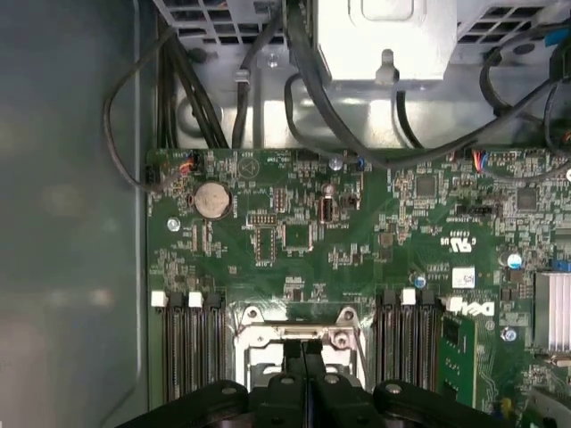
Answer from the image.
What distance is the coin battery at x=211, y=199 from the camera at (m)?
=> about 0.200 m
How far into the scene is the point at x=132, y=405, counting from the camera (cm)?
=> about 19.4 cm
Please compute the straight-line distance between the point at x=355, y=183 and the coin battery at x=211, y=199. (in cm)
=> about 8.2 cm
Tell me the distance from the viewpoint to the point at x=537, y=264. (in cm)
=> about 20.2 cm
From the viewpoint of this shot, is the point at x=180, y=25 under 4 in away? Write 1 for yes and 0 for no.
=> 0
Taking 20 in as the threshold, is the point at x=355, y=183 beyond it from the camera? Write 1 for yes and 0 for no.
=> 0
